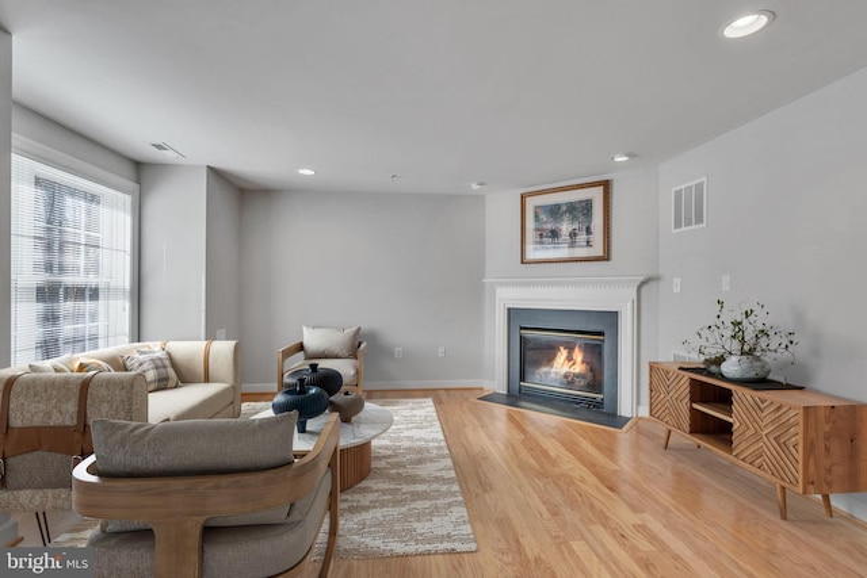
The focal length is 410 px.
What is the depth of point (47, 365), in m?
2.31
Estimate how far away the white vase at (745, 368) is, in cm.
254.5
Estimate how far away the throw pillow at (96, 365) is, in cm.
249.0
